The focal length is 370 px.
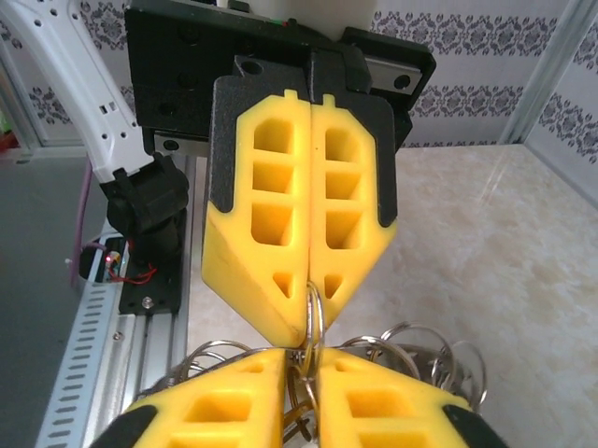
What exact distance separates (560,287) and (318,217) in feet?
1.840

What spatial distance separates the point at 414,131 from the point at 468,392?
0.587 meters

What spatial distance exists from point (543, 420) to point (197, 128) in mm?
450

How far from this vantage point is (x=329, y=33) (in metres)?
0.129

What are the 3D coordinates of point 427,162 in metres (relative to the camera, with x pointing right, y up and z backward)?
(0.254, 0.129, -0.727)

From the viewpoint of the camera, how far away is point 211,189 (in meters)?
0.087

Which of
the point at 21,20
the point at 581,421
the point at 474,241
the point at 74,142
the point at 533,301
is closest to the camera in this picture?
the point at 21,20

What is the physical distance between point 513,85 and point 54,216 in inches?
35.80

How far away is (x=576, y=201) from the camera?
66.8 cm

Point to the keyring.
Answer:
(315, 313)

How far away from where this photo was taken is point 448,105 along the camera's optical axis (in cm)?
79.3

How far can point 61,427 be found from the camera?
1.131 feet

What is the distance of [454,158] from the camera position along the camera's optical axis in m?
0.749

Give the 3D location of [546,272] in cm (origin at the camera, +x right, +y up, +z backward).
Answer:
(36.2, -6.5, -53.3)

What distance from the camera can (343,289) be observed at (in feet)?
0.300

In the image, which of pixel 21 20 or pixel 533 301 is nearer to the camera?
pixel 21 20

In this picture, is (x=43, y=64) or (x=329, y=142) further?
(x=43, y=64)

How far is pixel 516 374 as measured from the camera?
41.5 cm

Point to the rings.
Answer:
[421, 345]
